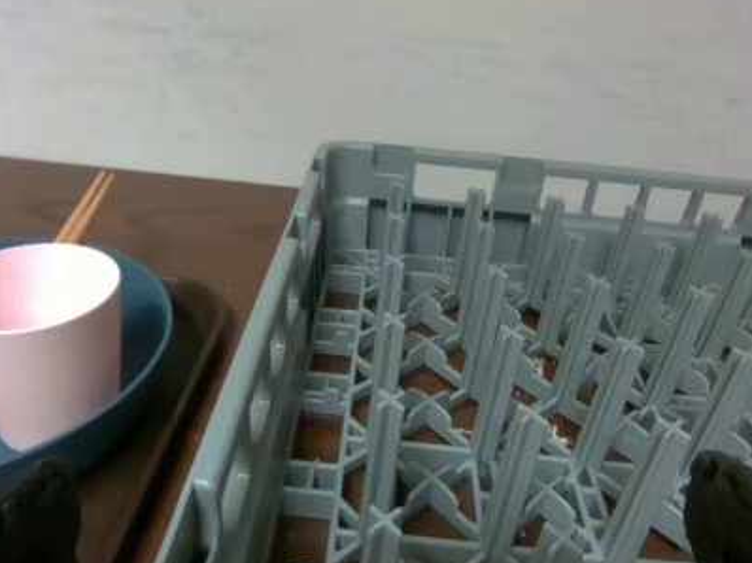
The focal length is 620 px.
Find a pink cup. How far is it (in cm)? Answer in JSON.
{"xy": [27, 305], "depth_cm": 30.4}
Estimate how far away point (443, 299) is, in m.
0.436
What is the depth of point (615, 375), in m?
0.279
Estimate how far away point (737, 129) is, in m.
0.539
